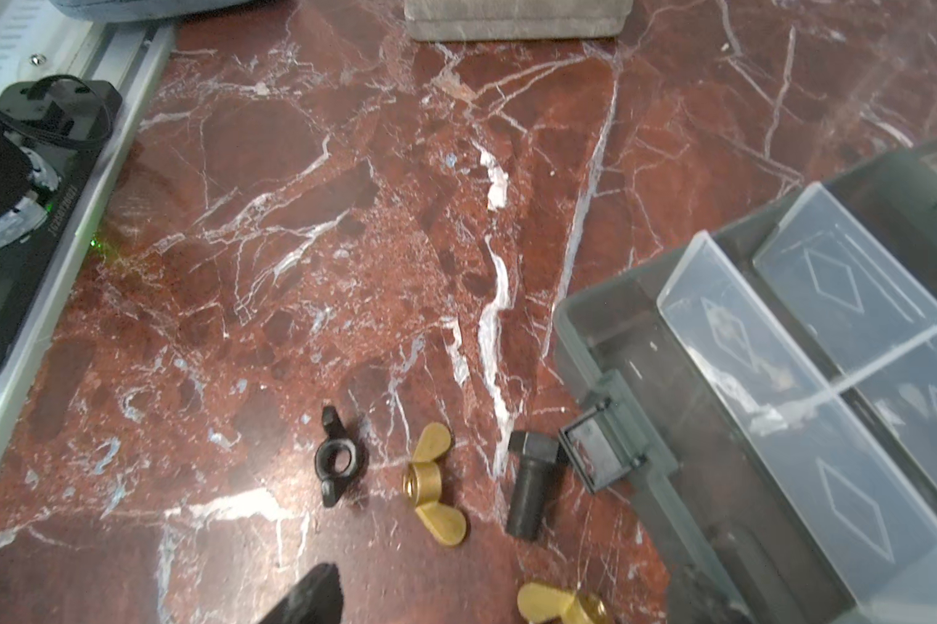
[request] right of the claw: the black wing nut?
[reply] No.
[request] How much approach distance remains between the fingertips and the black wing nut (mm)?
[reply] 90 millimetres.
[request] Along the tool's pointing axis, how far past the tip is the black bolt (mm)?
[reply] 70 millimetres.
